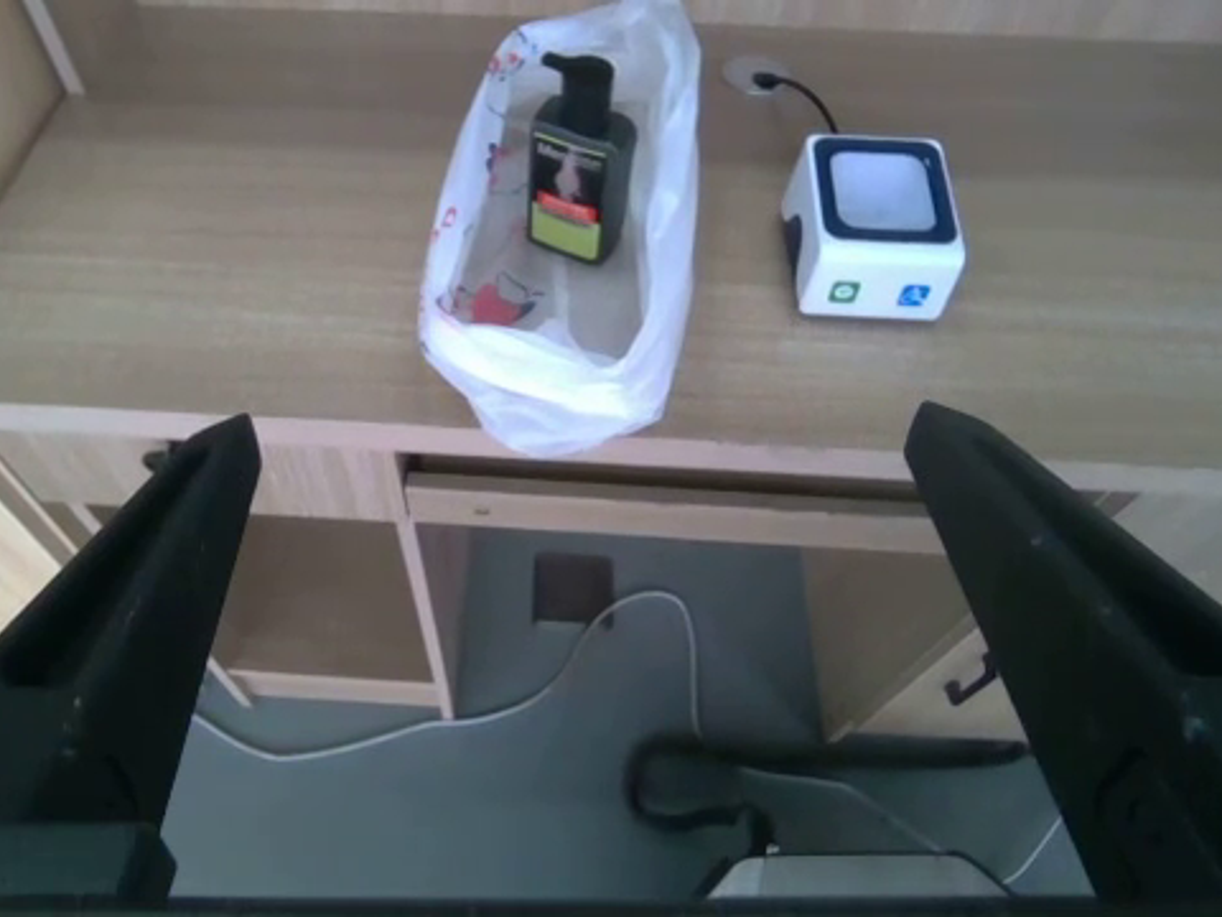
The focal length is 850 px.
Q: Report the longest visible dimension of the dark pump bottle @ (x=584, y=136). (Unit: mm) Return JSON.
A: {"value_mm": 130}
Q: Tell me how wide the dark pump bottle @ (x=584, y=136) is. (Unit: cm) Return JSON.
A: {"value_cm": 6.1}
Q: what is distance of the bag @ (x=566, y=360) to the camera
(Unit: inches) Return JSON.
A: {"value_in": 17.4}
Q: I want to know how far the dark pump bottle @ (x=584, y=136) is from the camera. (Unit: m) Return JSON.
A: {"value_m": 0.518}
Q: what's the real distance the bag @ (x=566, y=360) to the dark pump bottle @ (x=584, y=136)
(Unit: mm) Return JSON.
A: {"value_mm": 166}
